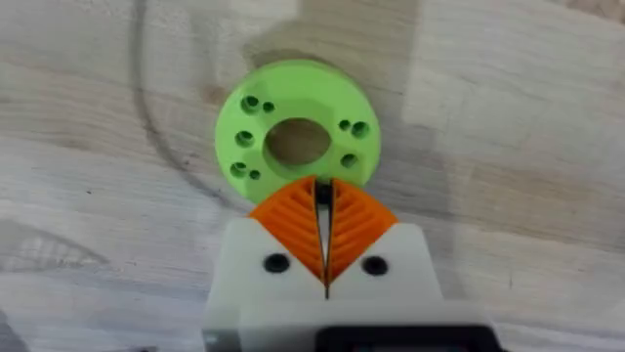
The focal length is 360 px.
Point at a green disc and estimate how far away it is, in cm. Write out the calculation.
Position in the image: (296, 88)
Edge pixels: (215, 141), (374, 114)
Size in pixels = sqrt((374 - 215)**2 + (141 - 114)**2) = 161 px
Actual size ~ 8.4 cm
Distance from the camera = focal length * actual size / size in pixels = 360 * 8.4 / 161 = 18.8 cm
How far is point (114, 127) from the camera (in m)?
0.202
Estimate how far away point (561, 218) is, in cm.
24.7
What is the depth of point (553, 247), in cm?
26.0
